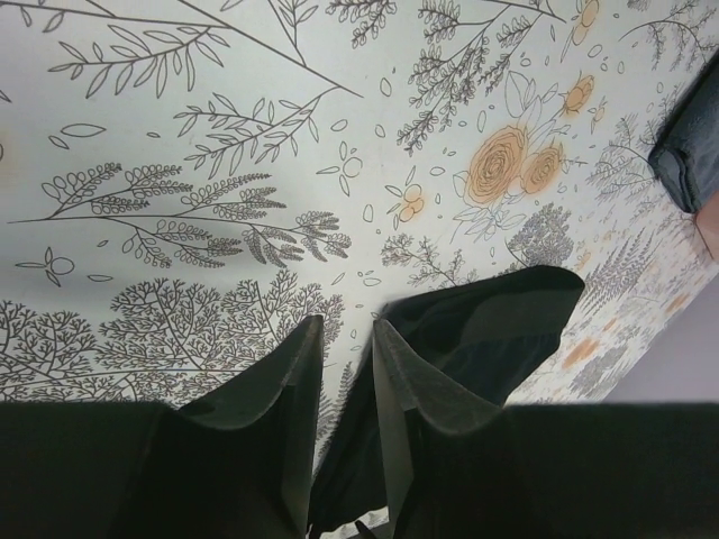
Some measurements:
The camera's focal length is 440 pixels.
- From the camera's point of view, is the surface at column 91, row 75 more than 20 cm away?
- No
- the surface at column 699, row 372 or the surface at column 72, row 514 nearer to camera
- The surface at column 72, row 514
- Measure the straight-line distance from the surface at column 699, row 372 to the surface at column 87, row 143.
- 92.4 cm
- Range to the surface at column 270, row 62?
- 12.3 cm
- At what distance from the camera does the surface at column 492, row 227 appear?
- 23.8 cm
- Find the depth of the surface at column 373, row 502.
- 34.2 cm
